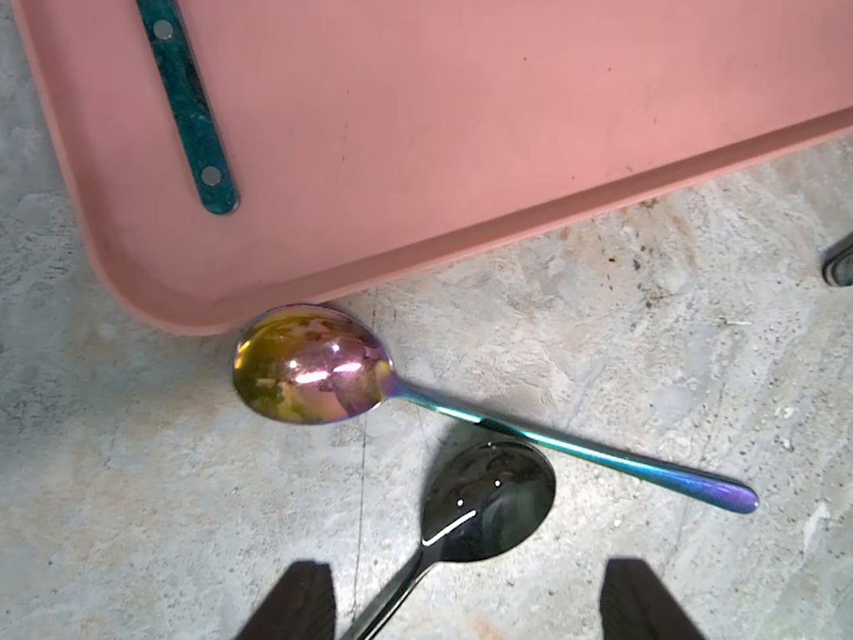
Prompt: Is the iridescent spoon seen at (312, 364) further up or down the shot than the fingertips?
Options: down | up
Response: up

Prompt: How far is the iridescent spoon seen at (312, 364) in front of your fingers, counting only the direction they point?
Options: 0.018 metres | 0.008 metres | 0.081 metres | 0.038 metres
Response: 0.081 metres

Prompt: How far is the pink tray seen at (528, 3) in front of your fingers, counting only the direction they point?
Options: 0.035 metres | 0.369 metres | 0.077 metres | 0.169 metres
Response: 0.169 metres

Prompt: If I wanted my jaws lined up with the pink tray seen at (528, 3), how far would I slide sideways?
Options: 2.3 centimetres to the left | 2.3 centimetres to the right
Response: 2.3 centimetres to the right

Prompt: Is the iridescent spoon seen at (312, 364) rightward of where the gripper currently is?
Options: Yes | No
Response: No

